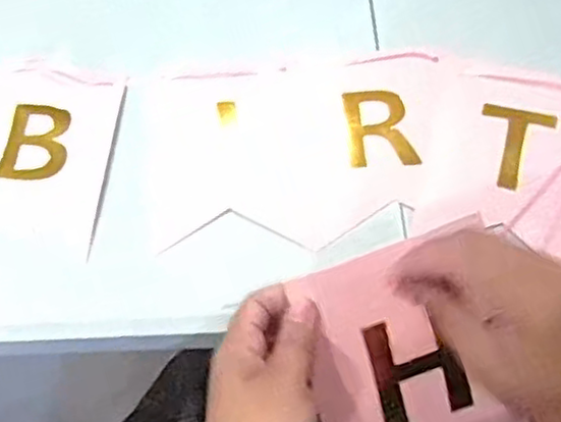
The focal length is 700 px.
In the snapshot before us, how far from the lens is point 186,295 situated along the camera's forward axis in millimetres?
490

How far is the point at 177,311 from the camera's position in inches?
19.16

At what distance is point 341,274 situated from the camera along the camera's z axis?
384 mm

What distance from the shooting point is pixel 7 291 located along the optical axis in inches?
19.15

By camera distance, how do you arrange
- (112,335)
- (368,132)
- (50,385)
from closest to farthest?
(112,335) < (368,132) < (50,385)

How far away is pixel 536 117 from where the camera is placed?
20.76 inches

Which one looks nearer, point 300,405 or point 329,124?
point 300,405

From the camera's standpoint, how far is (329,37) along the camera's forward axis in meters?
0.58

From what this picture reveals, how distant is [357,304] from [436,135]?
198mm

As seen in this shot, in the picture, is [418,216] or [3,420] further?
[3,420]

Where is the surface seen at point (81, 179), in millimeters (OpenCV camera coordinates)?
(-149, -23, 518)

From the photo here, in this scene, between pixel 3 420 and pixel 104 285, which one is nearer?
pixel 104 285

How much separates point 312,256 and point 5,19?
33.1 centimetres

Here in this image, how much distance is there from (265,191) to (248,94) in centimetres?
8.6

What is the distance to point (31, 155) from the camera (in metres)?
0.52

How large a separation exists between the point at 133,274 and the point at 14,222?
10.0 centimetres

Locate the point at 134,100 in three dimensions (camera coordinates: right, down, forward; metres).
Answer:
(-0.115, -0.087, 0.548)

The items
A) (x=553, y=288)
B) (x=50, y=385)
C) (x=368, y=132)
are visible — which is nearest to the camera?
(x=553, y=288)

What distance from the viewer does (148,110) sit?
54.3 cm

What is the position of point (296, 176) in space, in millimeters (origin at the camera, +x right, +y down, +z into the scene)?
(12, -25, 523)

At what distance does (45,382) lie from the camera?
1119 mm

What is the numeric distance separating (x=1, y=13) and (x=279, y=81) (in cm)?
24.7

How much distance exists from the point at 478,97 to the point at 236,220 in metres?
0.21
